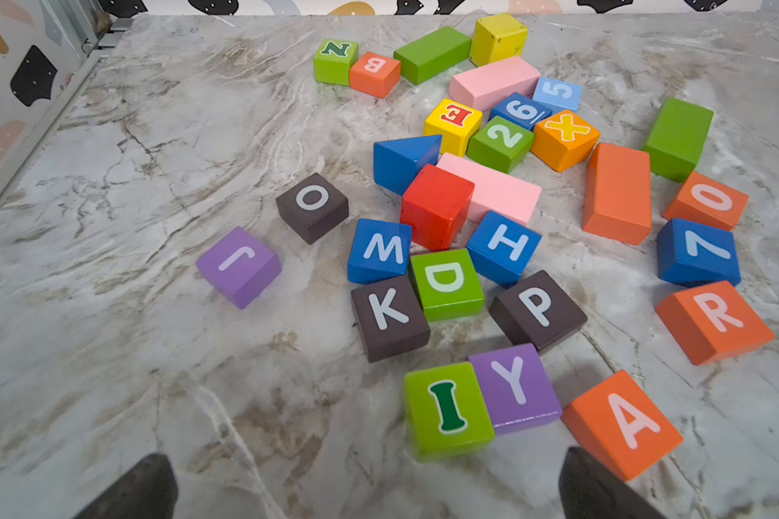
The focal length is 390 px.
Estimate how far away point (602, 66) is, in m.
0.314
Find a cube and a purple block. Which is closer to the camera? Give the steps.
Cube: pixel (718, 329), depth ~ 17.0 cm
Purple block: pixel (239, 266), depth ~ 19.2 cm
Depths: 17.0 < 19.2
Closer to the camera: cube
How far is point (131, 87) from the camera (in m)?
0.309
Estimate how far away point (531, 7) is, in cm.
39.7
